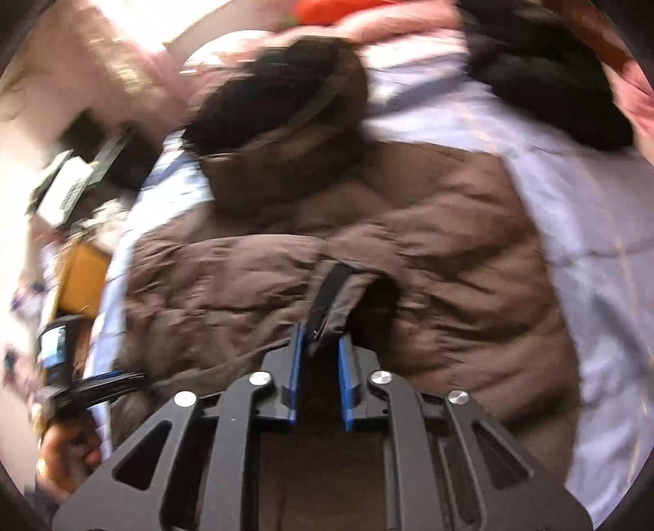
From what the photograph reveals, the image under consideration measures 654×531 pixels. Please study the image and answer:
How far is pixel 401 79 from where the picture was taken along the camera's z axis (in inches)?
17.82

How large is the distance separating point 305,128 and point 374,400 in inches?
12.89

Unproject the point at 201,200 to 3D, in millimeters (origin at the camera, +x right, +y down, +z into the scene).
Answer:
(-281, -145, 515)

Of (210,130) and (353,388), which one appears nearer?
(353,388)

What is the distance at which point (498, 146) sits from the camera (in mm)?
296

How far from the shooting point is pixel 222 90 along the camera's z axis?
0.342 metres

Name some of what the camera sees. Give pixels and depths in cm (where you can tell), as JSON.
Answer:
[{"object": "pale blue bed sheet", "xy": [592, 228]}, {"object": "black strap", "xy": [327, 294]}, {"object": "brown quilted puffer jacket", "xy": [428, 261], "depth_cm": 20.3}]

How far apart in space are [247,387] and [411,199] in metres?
0.264

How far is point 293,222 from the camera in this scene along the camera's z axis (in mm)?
337

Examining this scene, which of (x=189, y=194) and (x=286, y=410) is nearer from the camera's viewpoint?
(x=286, y=410)

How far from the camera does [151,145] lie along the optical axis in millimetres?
1466

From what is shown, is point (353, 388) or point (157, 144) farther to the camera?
point (157, 144)

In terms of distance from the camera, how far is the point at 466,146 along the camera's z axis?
1.040ft

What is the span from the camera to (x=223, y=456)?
45 mm

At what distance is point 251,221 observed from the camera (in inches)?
14.56

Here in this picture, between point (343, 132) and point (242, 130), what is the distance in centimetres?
19.3

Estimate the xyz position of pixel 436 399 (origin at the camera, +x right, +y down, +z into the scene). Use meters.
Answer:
(0.039, 0.047, 0.072)

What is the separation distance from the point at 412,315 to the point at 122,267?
77.0cm
